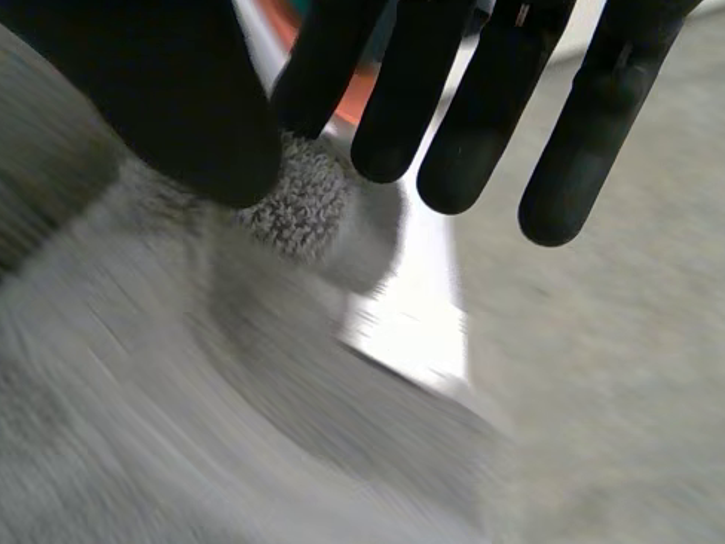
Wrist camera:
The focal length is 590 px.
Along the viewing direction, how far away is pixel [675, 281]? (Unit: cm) about 63.0 centimetres
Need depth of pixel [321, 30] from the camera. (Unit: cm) about 13.3 centimetres
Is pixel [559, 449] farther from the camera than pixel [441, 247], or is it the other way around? pixel [441, 247]
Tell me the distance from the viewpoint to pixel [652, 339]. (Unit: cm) about 61.2 centimetres
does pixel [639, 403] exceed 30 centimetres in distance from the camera yes
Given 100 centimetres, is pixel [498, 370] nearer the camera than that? yes
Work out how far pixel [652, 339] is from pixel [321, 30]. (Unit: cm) about 58.6 centimetres
